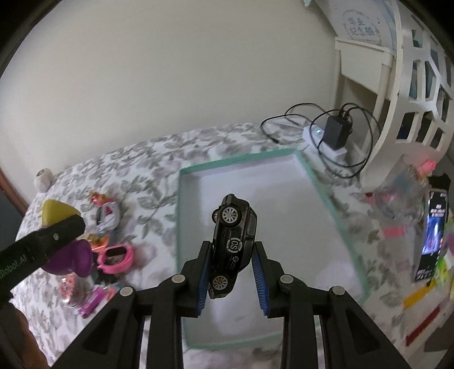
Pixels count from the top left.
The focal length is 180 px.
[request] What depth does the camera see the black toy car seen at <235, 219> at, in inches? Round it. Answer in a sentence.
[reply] The black toy car seen at <235, 219> is at a depth of 4 in.
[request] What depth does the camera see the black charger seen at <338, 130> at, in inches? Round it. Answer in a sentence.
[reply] The black charger seen at <338, 130> is at a depth of 11 in.
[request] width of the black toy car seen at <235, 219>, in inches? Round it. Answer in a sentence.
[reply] The real width of the black toy car seen at <235, 219> is roughly 1 in.
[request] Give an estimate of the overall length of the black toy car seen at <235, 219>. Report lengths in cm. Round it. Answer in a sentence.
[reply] Lengthwise, the black toy car seen at <235, 219> comes in at around 6 cm.
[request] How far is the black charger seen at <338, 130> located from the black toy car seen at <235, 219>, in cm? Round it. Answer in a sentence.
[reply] The distance separating the black charger seen at <338, 130> and the black toy car seen at <235, 219> is roughly 30 cm.
